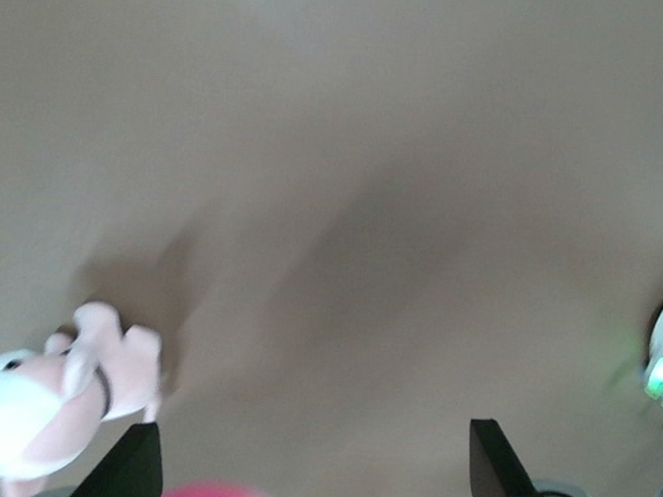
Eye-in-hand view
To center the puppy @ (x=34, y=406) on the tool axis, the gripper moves 24.0 cm left and 10.4 cm down.
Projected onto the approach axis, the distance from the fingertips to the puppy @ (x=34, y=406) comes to 24.4 cm.
